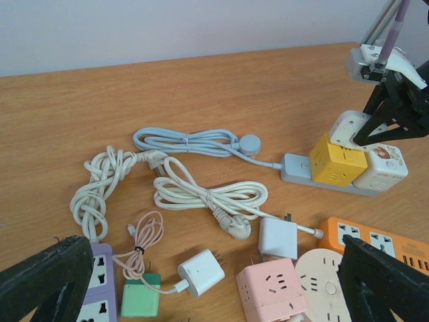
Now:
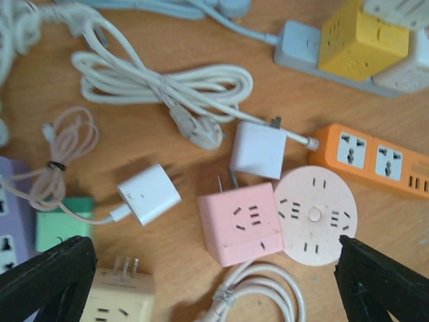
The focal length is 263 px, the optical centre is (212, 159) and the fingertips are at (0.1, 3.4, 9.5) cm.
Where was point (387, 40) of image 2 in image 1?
[351, 159]
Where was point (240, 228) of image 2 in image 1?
[271, 291]
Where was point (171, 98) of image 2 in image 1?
[213, 204]
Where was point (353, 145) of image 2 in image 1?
[349, 232]
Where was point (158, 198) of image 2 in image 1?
[208, 274]
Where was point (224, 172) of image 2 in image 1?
[254, 256]
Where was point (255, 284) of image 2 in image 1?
out of view
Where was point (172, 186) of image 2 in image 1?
[218, 265]
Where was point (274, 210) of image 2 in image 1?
[296, 278]
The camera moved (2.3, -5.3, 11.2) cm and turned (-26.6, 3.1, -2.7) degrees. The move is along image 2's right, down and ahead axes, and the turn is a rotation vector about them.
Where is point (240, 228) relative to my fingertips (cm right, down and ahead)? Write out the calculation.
Match in image 1: (271, 291)
Lens distortion: small
Without the rotation = (271, 291) rotated by (26.6, -3.1, 2.7) degrees = (248, 161)
Shift in y = 161 − 228 = -67 px
Pixels from centre = 161 − 159 = 2 px
Depth = (focal length × move down − pixels from centre × move ahead) ÷ shift = (263 × (-5.3) − 2 × 11.2) ÷ (-67) = (-1393.9 − 22.4) ÷ (-67) = -1416.3 ÷ (-67) = 21.1 cm
Right of the camera = (x − centre x) × depth ÷ focal length = (240 − 212) × 21.1 ÷ 263 = 2.2 cm
Down from the camera = (y − centre y) × depth ÷ focal length = (228 − 159) × 21.1 ÷ 263 = 5.5 cm
From the fingertips = (right, down, depth) − fingertips = (2.2, 5.5, 21.1) − (0.1, 3.4, 9.5) = (2.1, 2.1, 11.6) cm
Between the fingers? no
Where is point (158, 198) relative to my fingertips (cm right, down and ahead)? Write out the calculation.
Match in image 1: (208, 274)
Lens distortion: small
Without the rotation = (208, 274) rotated by (26.6, -3.1, 2.7) degrees = (192, 145)
Shift in y = 145 − 198 = -53 px
Pixels from centre = 145 − 159 = -14 px
Depth = (focal length × move down − pixels from centre × move ahead) ÷ shift = (263 × (-5.3) − (-14) × 11.2) ÷ (-53) = (-1393.9 − (-156.8)) ÷ (-53) = -1237.1 ÷ (-53) = 23.3 cm
Right of the camera = (x − centre x) × depth ÷ focal length = (158 − 212) × 23.3 ÷ 263 = -4.8 cm
Down from the camera = (y − centre y) × depth ÷ focal length = (198 − 159) × 23.3 ÷ 263 = 3.5 cm
From the fingertips = (right, down, depth) − fingertips = (-4.8, 3.5, 23.3) − (0.1, 3.4, 9.5) = (-4.9, 0.1, 13.8) cm
Between the fingers? no
